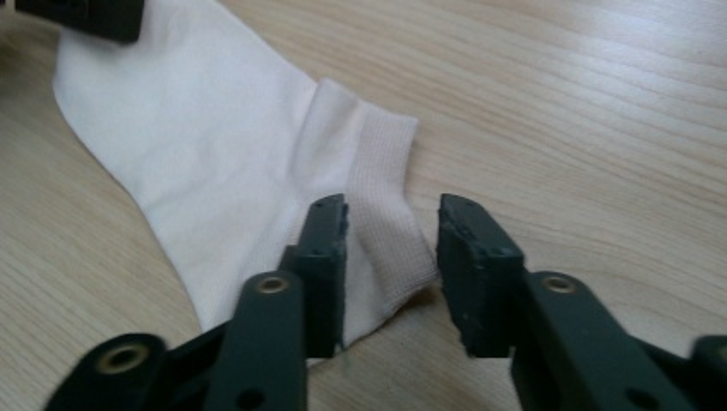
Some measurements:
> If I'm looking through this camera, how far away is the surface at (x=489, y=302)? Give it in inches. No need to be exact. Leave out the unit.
3
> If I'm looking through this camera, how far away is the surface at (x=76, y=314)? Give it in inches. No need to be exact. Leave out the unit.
5
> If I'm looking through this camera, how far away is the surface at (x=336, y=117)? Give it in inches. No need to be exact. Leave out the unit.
5
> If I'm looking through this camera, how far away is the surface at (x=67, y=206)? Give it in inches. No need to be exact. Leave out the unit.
5
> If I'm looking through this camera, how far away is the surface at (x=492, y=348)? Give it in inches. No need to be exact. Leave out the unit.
3
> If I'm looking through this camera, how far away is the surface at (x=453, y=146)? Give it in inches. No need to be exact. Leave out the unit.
5
